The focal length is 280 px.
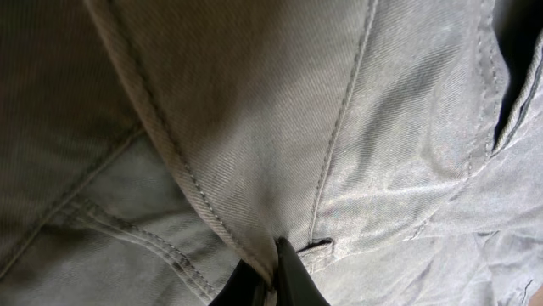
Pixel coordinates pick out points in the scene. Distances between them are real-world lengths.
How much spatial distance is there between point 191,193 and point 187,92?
32mm

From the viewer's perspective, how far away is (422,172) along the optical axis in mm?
138

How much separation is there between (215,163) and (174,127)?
0.017 m

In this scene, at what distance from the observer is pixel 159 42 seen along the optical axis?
0.244 feet

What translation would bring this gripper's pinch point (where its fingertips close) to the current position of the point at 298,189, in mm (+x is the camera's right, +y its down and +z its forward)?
(12, -19, 18)

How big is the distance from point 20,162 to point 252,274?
0.072 metres

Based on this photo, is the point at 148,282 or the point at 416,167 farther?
the point at 416,167

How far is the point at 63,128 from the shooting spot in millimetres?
78

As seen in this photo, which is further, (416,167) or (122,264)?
(416,167)

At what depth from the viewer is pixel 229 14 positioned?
77mm

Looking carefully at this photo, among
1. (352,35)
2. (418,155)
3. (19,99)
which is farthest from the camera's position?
(418,155)

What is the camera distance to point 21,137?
2.92 inches

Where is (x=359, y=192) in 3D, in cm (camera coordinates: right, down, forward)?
(4.0, 1.8, 12.7)

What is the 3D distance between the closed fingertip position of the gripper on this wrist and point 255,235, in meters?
0.008

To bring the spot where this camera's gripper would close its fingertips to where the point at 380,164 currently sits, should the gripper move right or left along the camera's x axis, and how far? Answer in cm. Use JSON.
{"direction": "right", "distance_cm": 4.9}

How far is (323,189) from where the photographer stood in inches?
4.64

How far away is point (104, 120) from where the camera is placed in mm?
81

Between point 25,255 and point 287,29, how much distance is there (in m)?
0.109

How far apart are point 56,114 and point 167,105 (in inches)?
1.17

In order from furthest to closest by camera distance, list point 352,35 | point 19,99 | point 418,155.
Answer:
1. point 418,155
2. point 352,35
3. point 19,99

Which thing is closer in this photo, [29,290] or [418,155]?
[29,290]

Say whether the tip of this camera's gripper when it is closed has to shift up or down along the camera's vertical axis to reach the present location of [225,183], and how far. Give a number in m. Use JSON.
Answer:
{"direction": "up", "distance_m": 0.024}

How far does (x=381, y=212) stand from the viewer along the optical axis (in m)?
0.143

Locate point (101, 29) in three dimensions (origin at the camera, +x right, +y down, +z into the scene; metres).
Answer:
(-0.044, -0.032, 0.070)

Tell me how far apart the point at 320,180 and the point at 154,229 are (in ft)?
0.219

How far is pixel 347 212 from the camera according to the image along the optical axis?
13.1 cm

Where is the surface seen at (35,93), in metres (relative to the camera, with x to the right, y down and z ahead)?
(-0.063, -0.016, 0.072)
